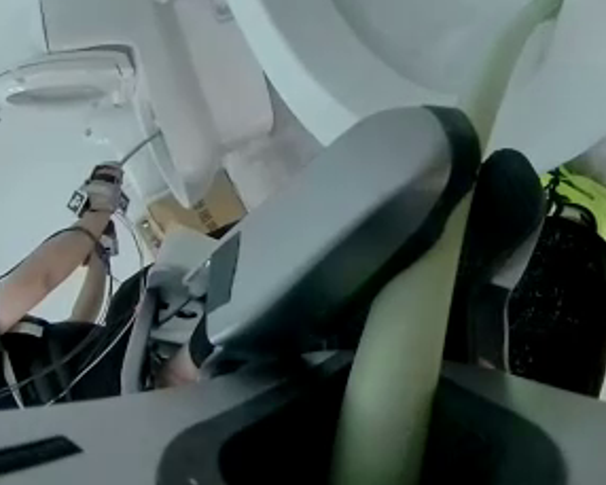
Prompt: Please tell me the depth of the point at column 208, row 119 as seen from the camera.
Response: I'd say 1031 millimetres.

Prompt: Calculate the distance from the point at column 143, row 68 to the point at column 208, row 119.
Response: Somewhere around 264 millimetres.

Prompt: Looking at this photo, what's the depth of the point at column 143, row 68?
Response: I'd estimate 846 millimetres.

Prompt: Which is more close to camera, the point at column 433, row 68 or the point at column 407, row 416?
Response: Pretty sure it's the point at column 407, row 416.

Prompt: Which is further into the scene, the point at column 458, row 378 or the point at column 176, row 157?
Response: The point at column 176, row 157 is further away.

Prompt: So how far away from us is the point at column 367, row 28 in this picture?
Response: 262 millimetres, roughly.

